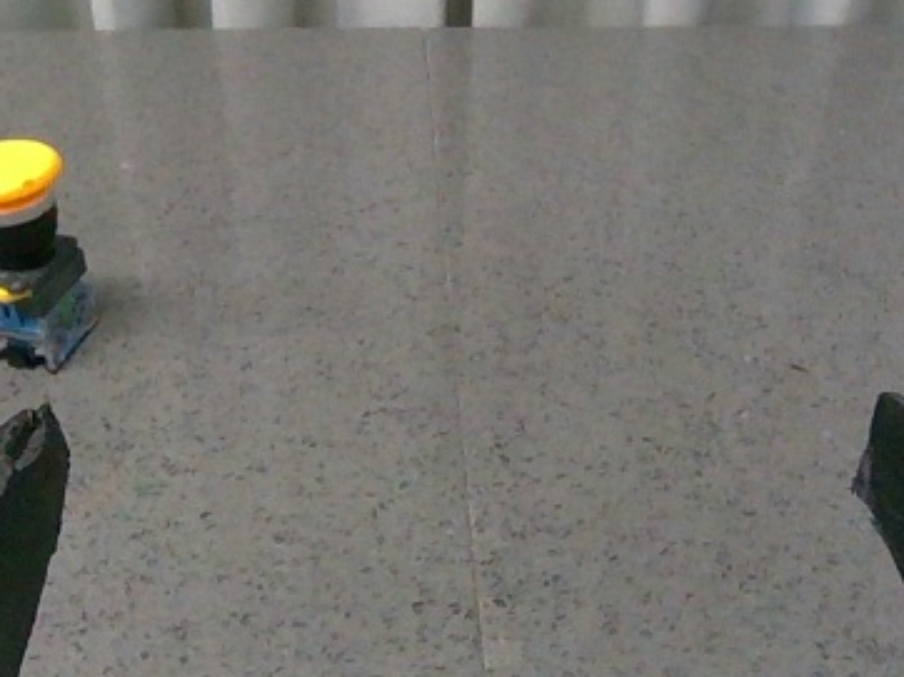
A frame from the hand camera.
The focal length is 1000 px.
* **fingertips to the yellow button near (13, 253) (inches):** 10.4
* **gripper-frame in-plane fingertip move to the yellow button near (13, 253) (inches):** 4.9 to the left, 4.4 down
